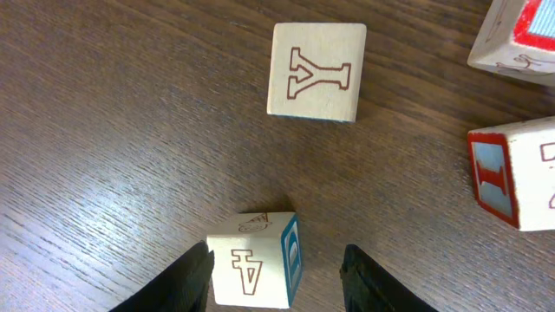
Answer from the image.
Query: The spot at (437, 212) — depth in centimeters?
Result: 11.5
Query: The spot at (551, 131) — depth in centimeters?
Result: 7.7
Query: The spot at (329, 277) — depth in centimeters?
Result: 12.9
Query: The spot at (19, 224) — depth in centimeters?
Result: 17.9
Query: The spot at (177, 130) — depth in centimeters?
Result: 14.2
Query: The spot at (237, 178) — depth in centimeters?
Result: 13.6
Query: what is distance of the spot at (48, 289) to the camera
(in centimeters)
Result: 17.7
Query: How far are the spot at (551, 131) and the spot at (177, 130) from each other in centimeters?
Result: 14.2
